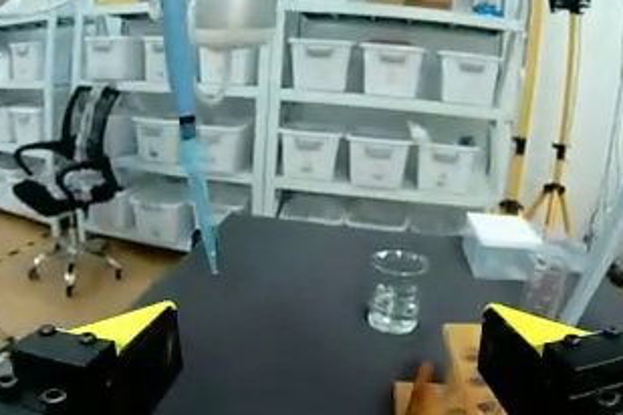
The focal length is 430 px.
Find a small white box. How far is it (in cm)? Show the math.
Location: (321, 61)
Endpoints: (293, 63), (348, 66)
Size in the image = sqrt((348 - 293)^2 + (66 - 63)^2) = 55 px
True size: about 24.8 cm
Depth = focal length * true size / size in the image = 430 * 24.8 / 55 = 193.9 cm
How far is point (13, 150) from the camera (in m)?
2.21
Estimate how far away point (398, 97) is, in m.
1.91
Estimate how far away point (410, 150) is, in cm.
201.4
